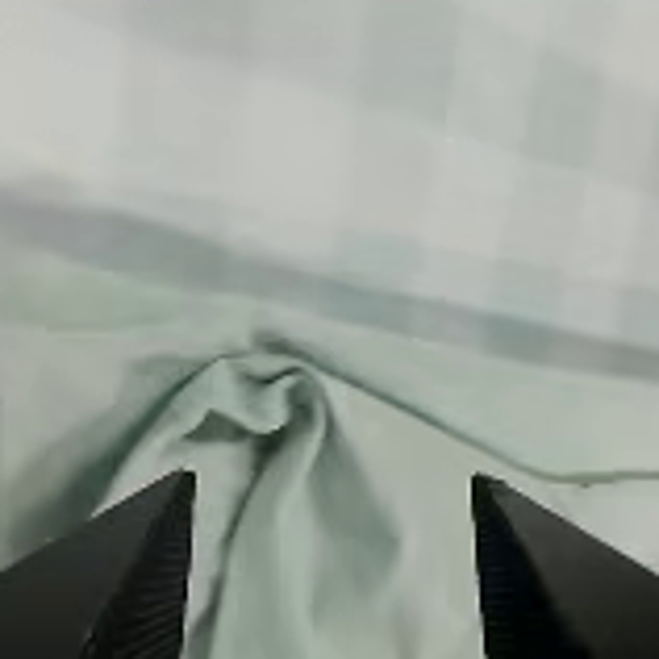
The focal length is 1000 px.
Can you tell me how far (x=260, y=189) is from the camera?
0.30 meters

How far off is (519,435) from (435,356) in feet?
0.20

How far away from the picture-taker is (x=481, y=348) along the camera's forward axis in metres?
0.38

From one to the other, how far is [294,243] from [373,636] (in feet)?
0.52

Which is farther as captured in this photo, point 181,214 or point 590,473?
point 590,473

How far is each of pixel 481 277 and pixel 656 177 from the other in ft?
0.33

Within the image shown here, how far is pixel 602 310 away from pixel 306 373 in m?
0.15

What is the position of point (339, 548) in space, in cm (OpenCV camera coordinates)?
(0.4, 7.9, 35.8)

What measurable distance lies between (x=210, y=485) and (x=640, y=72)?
0.23m

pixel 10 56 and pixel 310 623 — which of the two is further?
pixel 310 623

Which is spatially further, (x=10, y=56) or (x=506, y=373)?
(x=506, y=373)

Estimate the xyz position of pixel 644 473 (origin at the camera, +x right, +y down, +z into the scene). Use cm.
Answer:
(14.4, 6.6, 45.3)

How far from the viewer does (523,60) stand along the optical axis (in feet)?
1.16

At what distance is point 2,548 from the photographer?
0.869 feet

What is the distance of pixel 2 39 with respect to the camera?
25.1 centimetres

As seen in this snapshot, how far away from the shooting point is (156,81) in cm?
27.7

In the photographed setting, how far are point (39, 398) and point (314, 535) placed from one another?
0.12m

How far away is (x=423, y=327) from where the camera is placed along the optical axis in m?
0.36

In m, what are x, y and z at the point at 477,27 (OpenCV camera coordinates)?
(0.050, -0.102, 0.339)

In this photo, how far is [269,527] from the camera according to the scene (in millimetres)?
334

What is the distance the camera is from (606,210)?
0.40 meters
